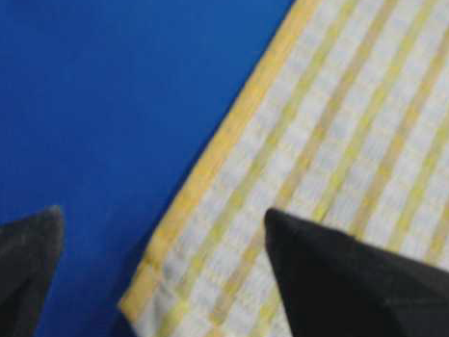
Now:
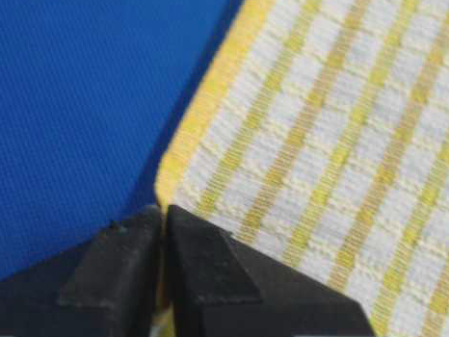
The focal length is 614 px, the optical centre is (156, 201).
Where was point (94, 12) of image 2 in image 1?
[106, 80]
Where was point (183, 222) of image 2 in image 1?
on the gripper
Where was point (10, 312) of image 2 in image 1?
on the gripper
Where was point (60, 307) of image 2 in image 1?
on the gripper
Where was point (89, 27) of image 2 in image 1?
[100, 92]
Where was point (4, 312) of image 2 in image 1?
on the gripper
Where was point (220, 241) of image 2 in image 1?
on the gripper
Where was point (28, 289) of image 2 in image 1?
on the gripper
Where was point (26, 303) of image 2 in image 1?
on the gripper
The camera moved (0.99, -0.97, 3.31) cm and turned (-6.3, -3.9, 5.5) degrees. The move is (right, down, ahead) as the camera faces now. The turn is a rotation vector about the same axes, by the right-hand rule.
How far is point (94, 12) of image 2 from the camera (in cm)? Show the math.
Match in image 1: (106, 80)
Lens distortion: small
Without the rotation = (106, 80) rotated by (6.3, 3.9, -5.5) degrees = (132, 12)
Disparity in x = 132 - 94 = 38 px
Pixels from centre = 132 - 156 = -24 px
Depth = (focal length * move right - pixels from centre * move ahead) / disparity = (614 * 0.99 - (-24) * 3.31) / 38 = (607.86 - (-79.44)) / 38 = 687.3 / 38 = 18.1 cm
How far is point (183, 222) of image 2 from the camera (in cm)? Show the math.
Match in image 1: it moves with the camera, so can't triangulate
Depth by eye: about 13.5 cm
